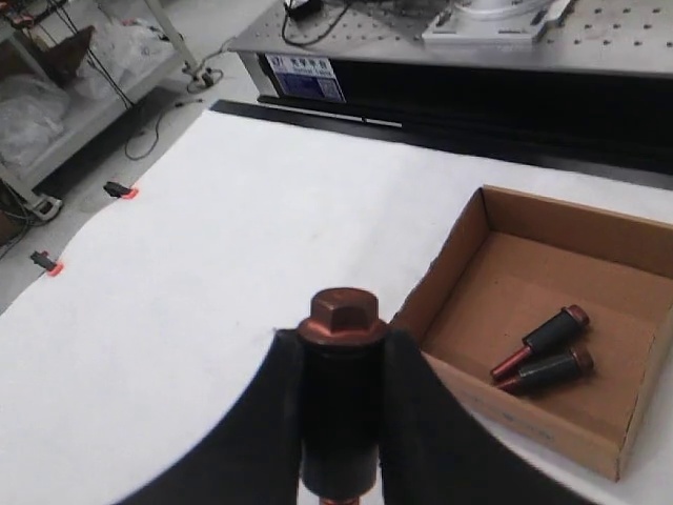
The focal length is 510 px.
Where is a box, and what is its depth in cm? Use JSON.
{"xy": [451, 306], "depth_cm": 40.0}
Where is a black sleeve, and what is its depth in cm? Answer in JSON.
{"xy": [340, 405], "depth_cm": 10.3}
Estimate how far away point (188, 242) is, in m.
0.574
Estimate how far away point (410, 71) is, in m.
0.555
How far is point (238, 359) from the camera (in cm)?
44.6
